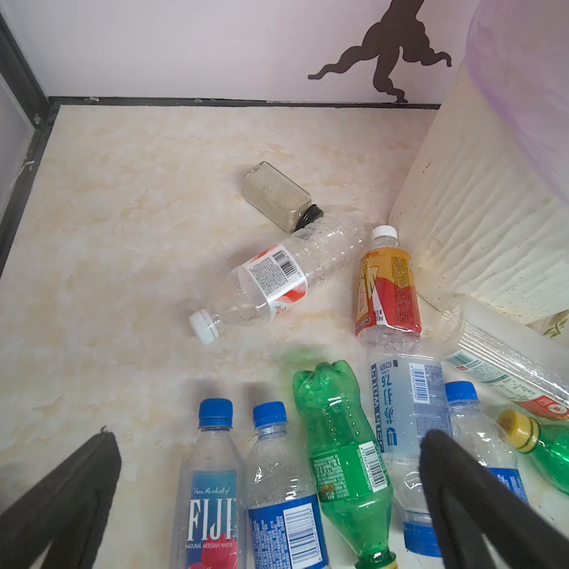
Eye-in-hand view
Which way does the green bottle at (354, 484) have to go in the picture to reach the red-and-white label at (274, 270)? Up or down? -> up
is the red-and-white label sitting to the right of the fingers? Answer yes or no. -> yes
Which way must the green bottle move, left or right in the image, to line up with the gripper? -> left
